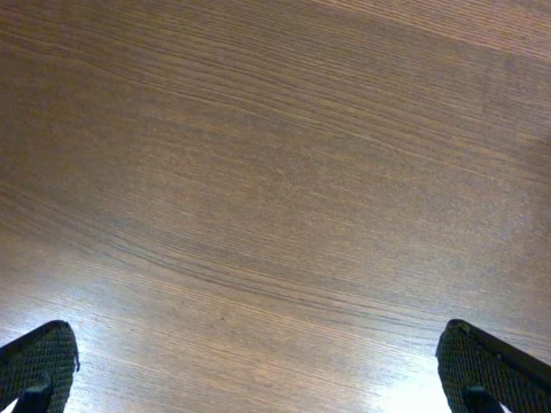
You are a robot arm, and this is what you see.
is the camera less than 0.24 m away from the surface at (342,169)
[A] Yes
[B] No
Answer:
B
How long would a straight line from the surface at (185,71) to the surface at (126,390) be?
[A] 0.077 m
[B] 0.322 m
[C] 0.038 m
[D] 0.157 m
Answer:
B
Distance of the surface at (342,169) relative to the surface at (540,230)?
[A] 0.187 m
[B] 0.302 m
Answer:
A
Let me know the depth of the surface at (318,337).
[A] 0.363 m
[B] 0.606 m
[C] 0.217 m
[D] 1.012 m
Answer:
A
For this image, determine the depth of the surface at (251,392).
[A] 0.372 m
[B] 0.649 m
Answer:
A
From the camera, how far is the surface at (540,230)?
[A] 0.343 m
[B] 0.078 m
[C] 0.037 m
[D] 0.164 m
Answer:
A
